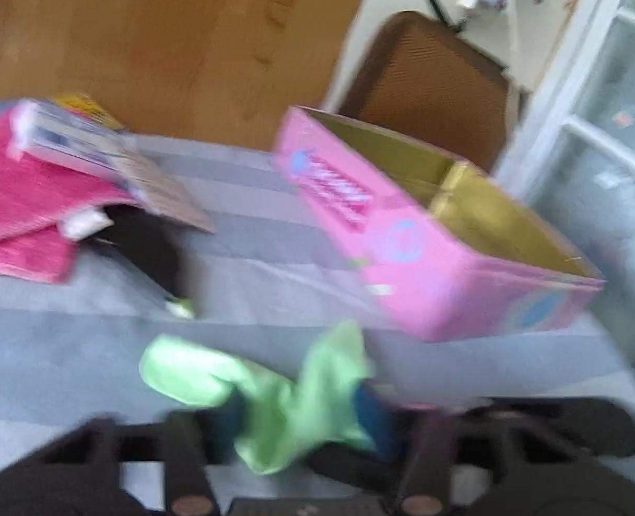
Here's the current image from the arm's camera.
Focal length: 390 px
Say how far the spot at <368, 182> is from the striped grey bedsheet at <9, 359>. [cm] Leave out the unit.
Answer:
25.8
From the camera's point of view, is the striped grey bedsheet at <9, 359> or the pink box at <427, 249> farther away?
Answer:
pink box
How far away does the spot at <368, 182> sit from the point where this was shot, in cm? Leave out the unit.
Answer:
29.0
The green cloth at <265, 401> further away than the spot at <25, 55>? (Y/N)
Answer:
N.
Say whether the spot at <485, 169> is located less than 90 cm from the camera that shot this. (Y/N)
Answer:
Y.
